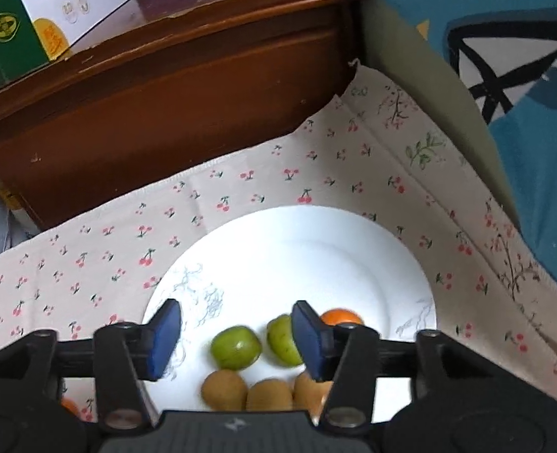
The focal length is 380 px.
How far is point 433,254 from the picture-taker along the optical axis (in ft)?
0.877

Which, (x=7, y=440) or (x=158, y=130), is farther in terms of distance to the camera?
(x=158, y=130)

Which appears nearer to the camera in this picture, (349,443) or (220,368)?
(349,443)

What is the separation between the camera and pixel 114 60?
1.001 feet

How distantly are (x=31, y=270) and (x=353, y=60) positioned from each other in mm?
409

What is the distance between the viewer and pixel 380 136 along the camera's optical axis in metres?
0.315

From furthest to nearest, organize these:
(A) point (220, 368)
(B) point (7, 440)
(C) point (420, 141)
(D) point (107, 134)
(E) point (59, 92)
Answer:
(D) point (107, 134), (E) point (59, 92), (C) point (420, 141), (A) point (220, 368), (B) point (7, 440)

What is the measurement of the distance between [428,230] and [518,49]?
0.521 ft

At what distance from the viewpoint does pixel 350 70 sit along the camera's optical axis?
1.225ft

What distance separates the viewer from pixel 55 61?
0.960 feet

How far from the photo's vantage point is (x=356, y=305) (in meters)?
0.257

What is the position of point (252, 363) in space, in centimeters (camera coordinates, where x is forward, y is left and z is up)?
(22.9, 1.5, -8.8)

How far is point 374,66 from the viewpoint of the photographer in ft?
1.155

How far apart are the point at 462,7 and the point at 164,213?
31.3cm

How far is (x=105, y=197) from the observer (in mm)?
437

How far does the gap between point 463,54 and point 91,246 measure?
1.190ft

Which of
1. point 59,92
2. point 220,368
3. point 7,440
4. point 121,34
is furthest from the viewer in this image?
point 59,92

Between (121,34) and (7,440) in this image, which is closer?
(7,440)

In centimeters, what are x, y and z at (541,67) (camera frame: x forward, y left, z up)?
(13.0, -12.3, 7.0)

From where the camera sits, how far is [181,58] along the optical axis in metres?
0.332

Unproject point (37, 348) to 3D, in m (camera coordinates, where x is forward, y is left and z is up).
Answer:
(0.072, 0.056, -0.029)

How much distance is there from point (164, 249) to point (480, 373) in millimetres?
301

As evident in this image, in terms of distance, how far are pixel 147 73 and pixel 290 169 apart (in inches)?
6.83
